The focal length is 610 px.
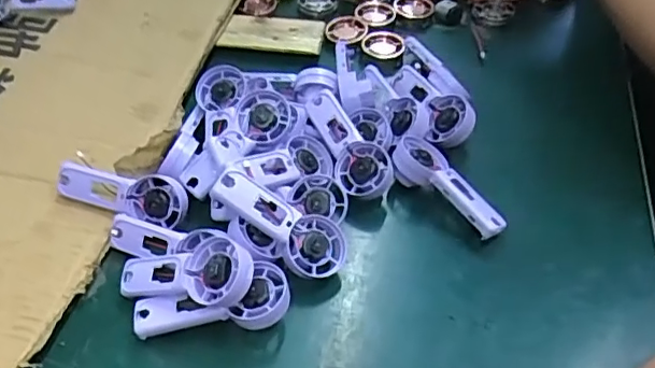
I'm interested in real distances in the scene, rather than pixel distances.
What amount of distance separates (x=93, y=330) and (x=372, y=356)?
0.171 m

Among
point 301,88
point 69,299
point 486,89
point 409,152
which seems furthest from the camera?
point 486,89

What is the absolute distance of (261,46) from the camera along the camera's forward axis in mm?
549

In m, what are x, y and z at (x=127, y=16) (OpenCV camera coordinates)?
(-0.186, -0.155, 0.560)

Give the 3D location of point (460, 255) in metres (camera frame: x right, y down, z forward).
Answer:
(0.089, 0.048, 0.415)

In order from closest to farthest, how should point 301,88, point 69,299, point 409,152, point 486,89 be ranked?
point 69,299 → point 409,152 → point 301,88 → point 486,89

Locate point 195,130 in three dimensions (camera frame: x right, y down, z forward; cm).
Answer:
(-9.9, -4.0, 45.0)

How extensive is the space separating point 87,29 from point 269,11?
0.171m

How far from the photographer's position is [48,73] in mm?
506

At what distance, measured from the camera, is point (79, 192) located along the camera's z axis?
410 millimetres

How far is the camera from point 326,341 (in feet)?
1.207

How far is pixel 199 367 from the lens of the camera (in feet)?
1.149

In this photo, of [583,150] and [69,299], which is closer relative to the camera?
[69,299]

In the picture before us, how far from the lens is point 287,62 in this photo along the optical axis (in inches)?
21.94

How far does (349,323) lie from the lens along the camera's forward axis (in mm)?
376

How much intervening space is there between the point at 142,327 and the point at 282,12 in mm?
350

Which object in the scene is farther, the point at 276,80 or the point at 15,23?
the point at 15,23

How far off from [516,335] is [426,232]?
0.096 m

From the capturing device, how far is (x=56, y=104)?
48.1 centimetres

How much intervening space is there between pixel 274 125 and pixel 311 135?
39 millimetres

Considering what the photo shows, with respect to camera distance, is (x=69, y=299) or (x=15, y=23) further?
(x=15, y=23)

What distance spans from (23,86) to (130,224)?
0.195m

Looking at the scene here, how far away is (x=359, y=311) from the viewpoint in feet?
1.250
